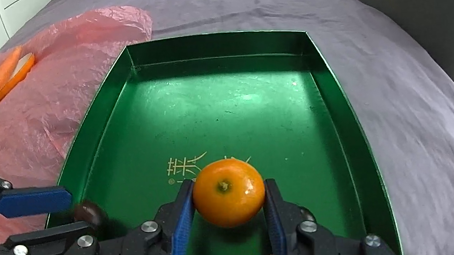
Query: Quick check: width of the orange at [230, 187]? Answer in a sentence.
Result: The orange at [230, 187] has a width of 1.3 inches.
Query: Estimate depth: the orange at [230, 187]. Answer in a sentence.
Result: From where the picture was taken, the orange at [230, 187] is about 3.8 inches away.
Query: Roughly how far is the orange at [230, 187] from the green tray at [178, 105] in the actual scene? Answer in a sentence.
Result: The distance separating the orange at [230, 187] and the green tray at [178, 105] is roughly 5.0 inches.
